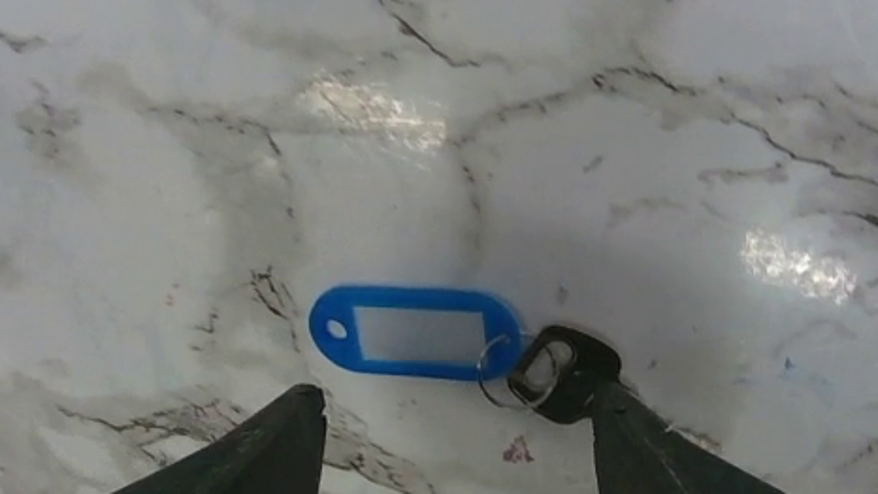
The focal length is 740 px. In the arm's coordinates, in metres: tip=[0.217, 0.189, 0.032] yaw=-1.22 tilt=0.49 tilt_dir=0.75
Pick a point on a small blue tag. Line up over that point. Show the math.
Small blue tag: at (428, 332)
Spot straight below the gripper: (476, 355)
Error right in the picture: about -0.011 m
Error up in the picture: about 0.005 m
Picture right, in the arm's axes = (cos(yaw), sin(yaw)) = (cos(-1.22), sin(-1.22)) = (0.344, -0.939)
Picture up, in the arm's axes = (-sin(yaw), cos(yaw)) = (0.939, 0.344)
Move = error right * picture right + error up * picture up = -0.011 * (0.344, -0.939) + 0.005 * (0.939, 0.344) = (0.001, 0.012) m
Target = tip + move = (0.217, 0.189) + (0.001, 0.012) = (0.218, 0.201) m
Distance to move = sqrt(0.001^2 + 0.012^2) = 0.012 m
Lined up before moving (within 0.02 m)? 0.012 < 0.02, so yes
